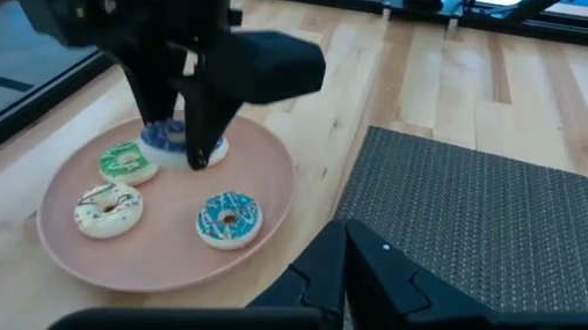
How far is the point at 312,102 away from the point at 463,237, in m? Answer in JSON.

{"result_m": 0.222}

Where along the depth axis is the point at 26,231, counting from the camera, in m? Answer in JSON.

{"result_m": 0.296}

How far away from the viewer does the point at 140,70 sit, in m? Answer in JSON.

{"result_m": 0.255}

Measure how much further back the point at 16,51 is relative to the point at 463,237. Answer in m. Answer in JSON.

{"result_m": 2.063}

